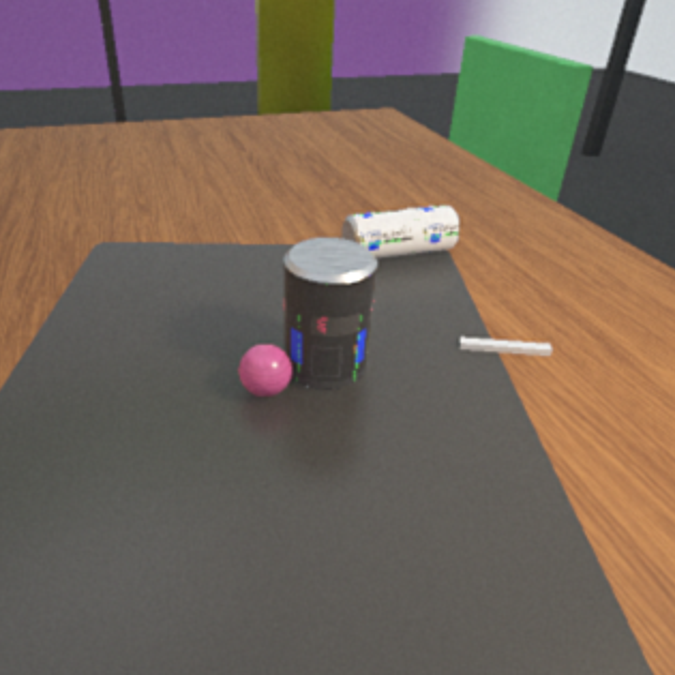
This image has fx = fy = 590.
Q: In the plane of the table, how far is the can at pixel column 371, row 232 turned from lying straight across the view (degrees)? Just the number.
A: 20
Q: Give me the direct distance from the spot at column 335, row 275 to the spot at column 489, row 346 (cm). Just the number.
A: 19.4
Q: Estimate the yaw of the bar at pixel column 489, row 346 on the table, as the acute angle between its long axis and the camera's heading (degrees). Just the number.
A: 89
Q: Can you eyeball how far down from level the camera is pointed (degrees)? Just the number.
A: 34
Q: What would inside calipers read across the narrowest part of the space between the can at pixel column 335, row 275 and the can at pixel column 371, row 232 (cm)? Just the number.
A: 15.6
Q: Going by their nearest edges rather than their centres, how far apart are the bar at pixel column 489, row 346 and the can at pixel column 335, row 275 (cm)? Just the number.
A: 9.5
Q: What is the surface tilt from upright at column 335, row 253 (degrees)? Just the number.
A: 90
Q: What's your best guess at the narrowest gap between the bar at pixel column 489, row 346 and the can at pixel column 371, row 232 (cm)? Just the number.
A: 16.8
